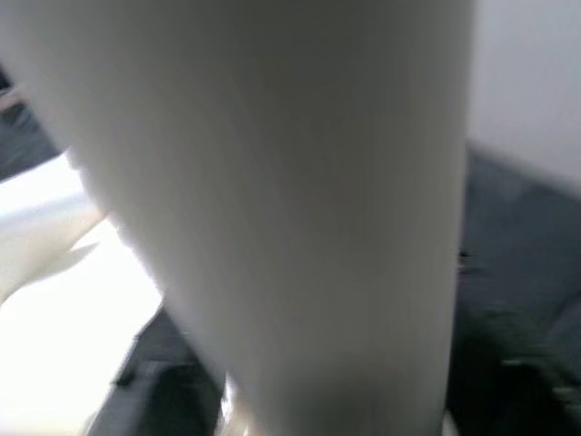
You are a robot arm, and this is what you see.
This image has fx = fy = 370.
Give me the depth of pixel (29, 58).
0.046 metres
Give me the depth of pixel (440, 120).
0.044 metres
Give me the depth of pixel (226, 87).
0.038 metres
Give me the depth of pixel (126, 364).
0.063 metres
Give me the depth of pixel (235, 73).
0.037 metres
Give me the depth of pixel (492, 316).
0.064 metres
